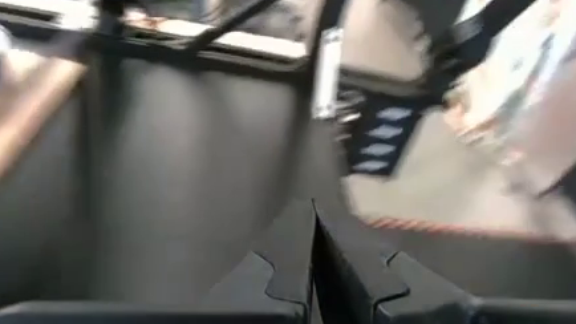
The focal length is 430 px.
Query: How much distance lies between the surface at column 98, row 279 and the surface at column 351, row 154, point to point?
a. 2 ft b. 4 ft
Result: a
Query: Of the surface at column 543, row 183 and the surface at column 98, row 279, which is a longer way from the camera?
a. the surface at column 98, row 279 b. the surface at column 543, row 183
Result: b
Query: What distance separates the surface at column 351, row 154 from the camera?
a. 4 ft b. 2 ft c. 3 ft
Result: c
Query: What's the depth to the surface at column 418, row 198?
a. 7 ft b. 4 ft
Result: a
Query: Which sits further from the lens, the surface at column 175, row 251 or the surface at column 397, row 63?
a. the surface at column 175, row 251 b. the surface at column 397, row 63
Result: b
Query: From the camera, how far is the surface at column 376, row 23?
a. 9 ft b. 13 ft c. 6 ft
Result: b
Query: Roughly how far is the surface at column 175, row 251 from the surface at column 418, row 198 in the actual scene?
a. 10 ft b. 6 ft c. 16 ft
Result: b
